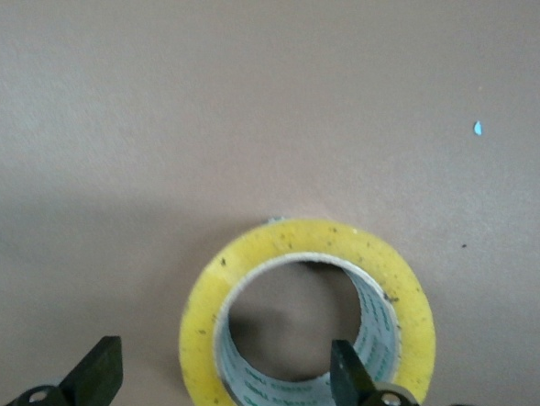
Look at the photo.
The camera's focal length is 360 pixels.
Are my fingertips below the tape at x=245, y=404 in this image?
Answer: No.
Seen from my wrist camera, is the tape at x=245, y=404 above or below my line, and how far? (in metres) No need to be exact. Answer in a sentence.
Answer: From the hand camera's perspective, the tape at x=245, y=404 is offset from the gripper centerline by 0.02 m down.
